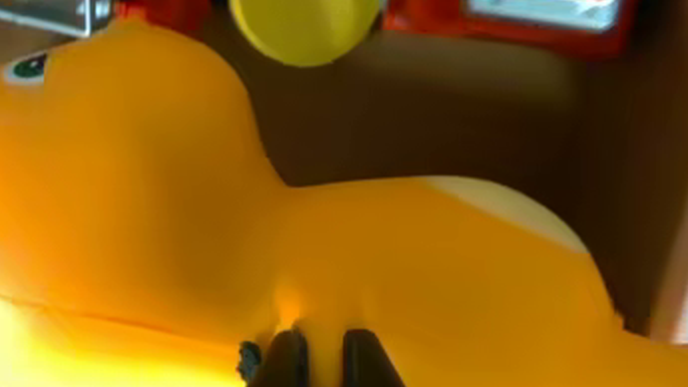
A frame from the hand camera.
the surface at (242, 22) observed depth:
194 mm
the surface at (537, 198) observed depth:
228 mm
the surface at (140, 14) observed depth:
171 mm
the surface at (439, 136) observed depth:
227 mm
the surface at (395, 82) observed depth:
222 mm
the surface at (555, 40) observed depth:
153 mm
